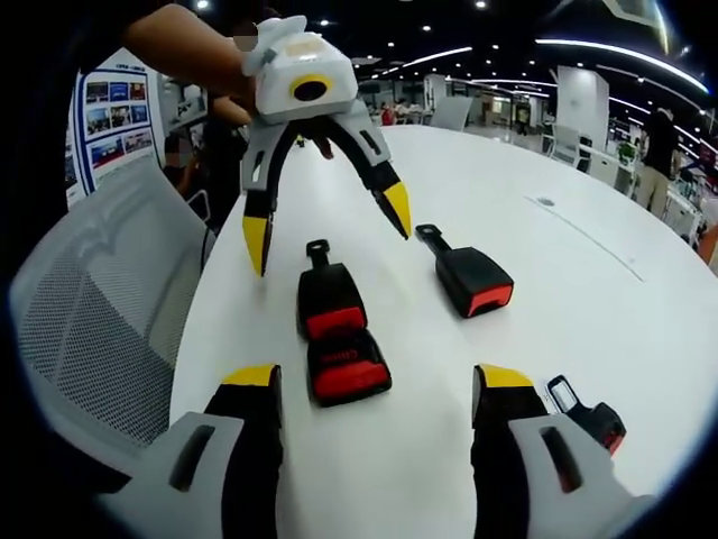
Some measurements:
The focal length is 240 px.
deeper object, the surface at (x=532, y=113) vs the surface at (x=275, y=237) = surface at (x=532, y=113)
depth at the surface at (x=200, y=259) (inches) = 12.9
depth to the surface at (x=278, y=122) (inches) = 6.1
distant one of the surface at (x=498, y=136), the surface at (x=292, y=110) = surface at (x=498, y=136)
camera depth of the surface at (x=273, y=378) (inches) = 3.5
